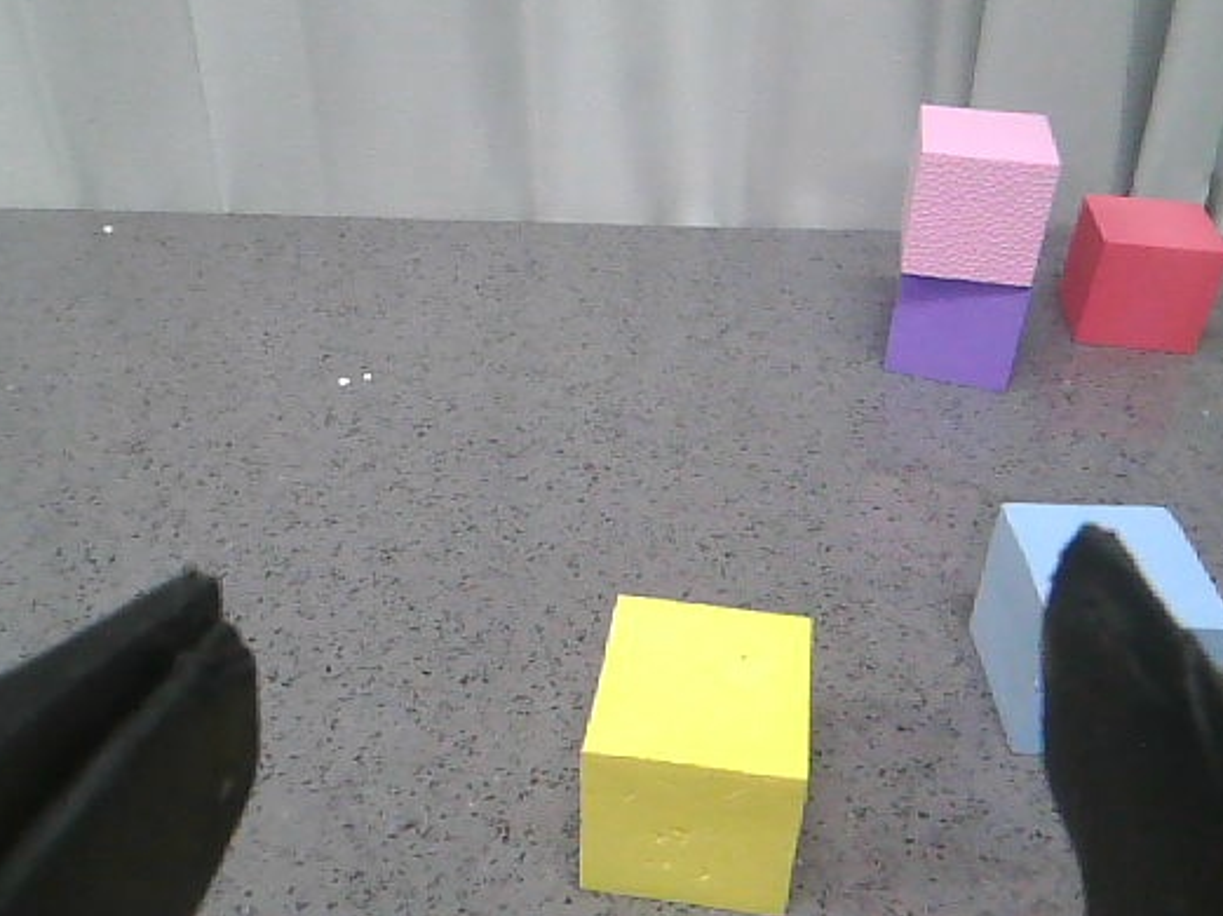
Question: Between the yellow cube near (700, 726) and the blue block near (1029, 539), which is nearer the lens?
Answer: the yellow cube

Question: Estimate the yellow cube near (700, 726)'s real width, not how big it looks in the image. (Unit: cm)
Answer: 5.8 cm

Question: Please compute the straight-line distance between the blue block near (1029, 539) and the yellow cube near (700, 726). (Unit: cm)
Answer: 13.9 cm

